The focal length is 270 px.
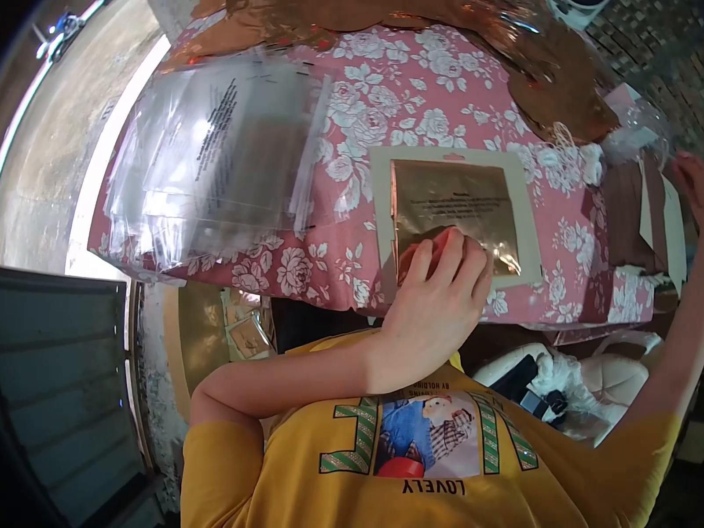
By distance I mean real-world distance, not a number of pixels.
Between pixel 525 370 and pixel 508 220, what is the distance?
0.541 m

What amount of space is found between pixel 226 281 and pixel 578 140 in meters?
0.523

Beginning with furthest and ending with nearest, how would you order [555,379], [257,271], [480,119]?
1. [555,379]
2. [480,119]
3. [257,271]

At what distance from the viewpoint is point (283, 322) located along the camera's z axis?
3.851 feet

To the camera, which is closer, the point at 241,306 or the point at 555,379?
the point at 555,379

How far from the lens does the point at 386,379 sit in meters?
0.208

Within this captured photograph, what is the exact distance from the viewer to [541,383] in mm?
562

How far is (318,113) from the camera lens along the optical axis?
26.9cm

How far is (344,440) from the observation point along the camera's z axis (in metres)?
0.169

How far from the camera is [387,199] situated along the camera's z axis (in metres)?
0.265

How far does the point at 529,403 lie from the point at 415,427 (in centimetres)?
59.4

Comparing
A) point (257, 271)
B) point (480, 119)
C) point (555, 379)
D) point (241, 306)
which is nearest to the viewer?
point (257, 271)

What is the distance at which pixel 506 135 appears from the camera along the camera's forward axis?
283 millimetres

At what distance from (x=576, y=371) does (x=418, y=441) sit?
723mm

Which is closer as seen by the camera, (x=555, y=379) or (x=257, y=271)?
(x=257, y=271)

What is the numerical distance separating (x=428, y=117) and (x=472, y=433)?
1.091ft

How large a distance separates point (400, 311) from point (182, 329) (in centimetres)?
78.5

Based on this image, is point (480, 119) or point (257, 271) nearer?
point (257, 271)

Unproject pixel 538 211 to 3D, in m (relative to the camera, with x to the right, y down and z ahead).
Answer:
(0.231, -0.065, 0.275)

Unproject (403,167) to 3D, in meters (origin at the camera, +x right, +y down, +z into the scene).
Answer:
(0.053, -0.101, 0.266)

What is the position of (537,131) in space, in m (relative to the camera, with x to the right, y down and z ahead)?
(0.263, -0.192, 0.287)

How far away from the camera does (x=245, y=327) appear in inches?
39.25

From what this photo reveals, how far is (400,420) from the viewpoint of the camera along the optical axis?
19.3cm
